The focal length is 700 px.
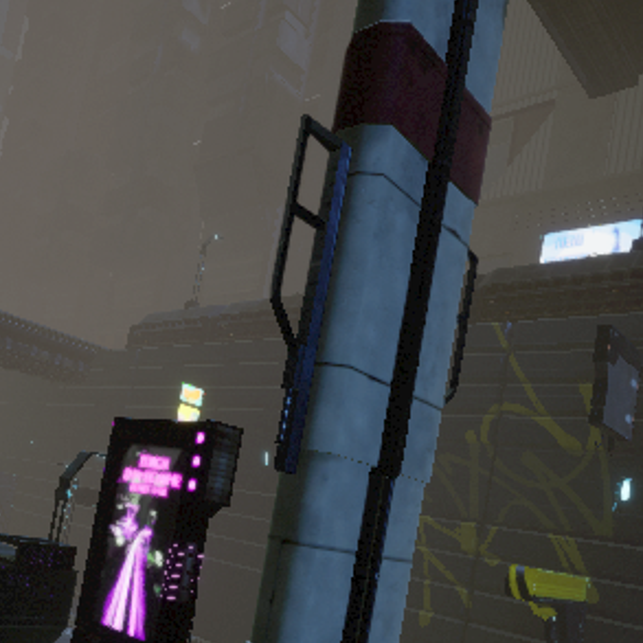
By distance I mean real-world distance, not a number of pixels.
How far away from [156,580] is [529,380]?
1468 centimetres

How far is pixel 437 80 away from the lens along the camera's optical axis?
8626mm

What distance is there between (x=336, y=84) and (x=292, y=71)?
3.41 metres

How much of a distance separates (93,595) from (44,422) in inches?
1175

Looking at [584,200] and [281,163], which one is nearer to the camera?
[584,200]

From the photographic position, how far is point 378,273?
7653 mm

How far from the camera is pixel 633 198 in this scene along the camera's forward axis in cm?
3969

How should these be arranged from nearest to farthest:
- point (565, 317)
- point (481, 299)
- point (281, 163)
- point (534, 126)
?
point (565, 317) → point (481, 299) → point (534, 126) → point (281, 163)

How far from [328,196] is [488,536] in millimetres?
15004

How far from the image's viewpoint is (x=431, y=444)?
837 cm

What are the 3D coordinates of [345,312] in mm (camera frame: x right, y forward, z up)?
(202, 7369, 38)

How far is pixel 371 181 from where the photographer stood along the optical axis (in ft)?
25.5

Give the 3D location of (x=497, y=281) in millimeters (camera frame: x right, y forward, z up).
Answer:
(5244, 23459, 974)

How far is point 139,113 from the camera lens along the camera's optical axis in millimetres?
62542

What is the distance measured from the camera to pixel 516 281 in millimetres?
22988

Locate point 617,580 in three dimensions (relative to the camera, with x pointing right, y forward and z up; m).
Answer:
(7.34, 17.82, -6.56)

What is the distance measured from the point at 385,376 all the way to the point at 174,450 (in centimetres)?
335

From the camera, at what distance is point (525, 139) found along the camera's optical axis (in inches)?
1701

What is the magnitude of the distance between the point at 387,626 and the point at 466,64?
636 centimetres

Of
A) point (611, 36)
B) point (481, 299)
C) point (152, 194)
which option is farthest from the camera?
point (152, 194)

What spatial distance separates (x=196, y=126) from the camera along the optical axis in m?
63.0

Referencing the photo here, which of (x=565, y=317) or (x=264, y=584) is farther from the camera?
(x=565, y=317)

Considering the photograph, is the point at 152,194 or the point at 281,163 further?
the point at 152,194
